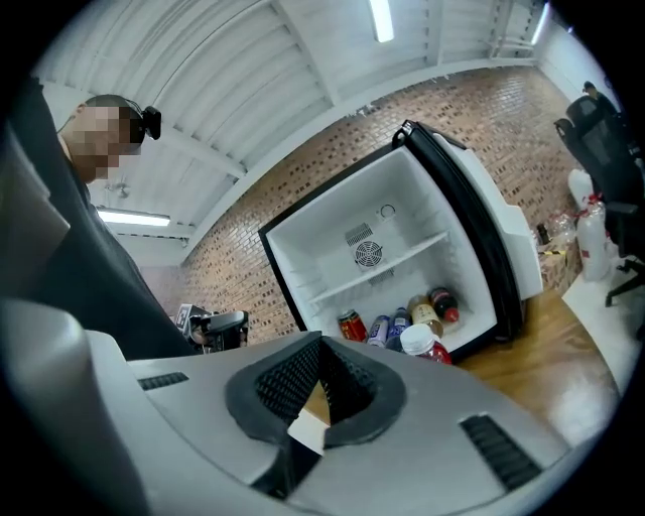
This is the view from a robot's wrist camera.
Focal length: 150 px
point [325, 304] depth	44.3 centimetres
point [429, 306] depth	39.6 centimetres
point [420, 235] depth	47.6 centimetres
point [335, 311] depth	48.0 centimetres
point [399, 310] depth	47.1 centimetres
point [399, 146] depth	30.1 centimetres
